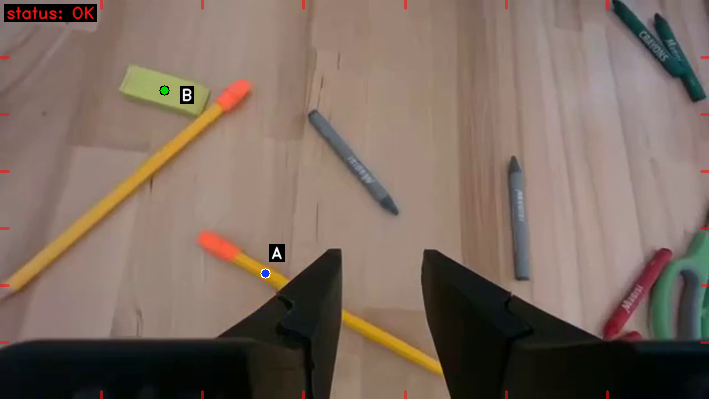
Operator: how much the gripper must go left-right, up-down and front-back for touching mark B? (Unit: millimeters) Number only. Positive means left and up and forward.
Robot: [+128, +43, +138]
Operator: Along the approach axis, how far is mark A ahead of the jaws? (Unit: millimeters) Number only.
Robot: 83
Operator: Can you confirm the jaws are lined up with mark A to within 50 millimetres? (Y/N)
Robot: N.
